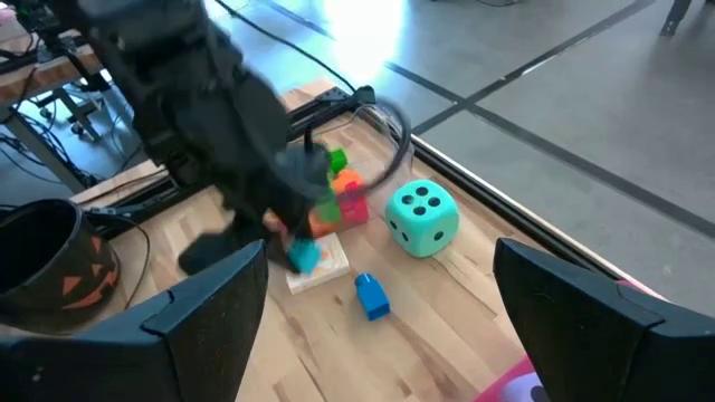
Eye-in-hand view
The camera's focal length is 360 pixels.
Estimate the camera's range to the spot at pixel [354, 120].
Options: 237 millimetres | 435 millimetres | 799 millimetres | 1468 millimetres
799 millimetres
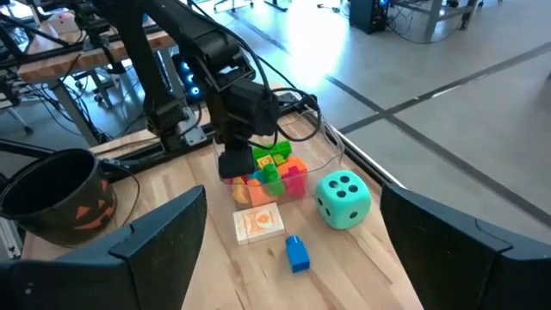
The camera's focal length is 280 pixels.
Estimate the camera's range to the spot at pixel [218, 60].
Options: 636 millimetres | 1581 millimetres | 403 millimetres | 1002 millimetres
403 millimetres
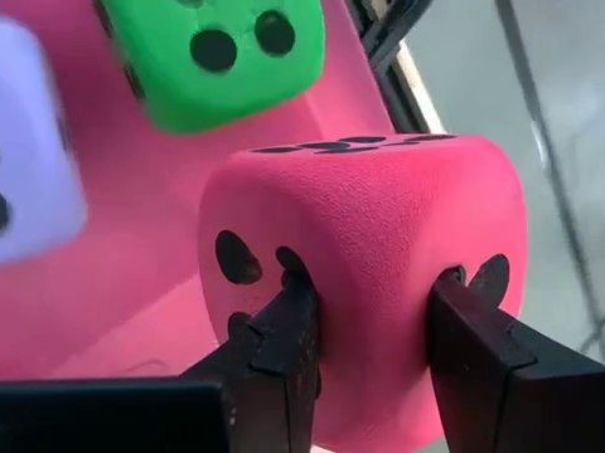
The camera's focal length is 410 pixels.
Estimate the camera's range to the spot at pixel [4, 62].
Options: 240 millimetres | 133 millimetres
133 millimetres
